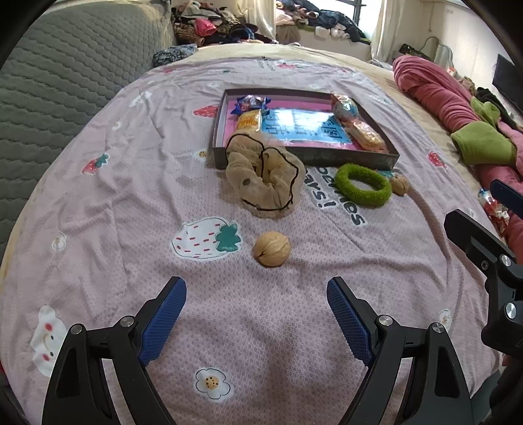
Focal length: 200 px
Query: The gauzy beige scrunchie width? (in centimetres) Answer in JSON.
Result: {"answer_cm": 8.8}
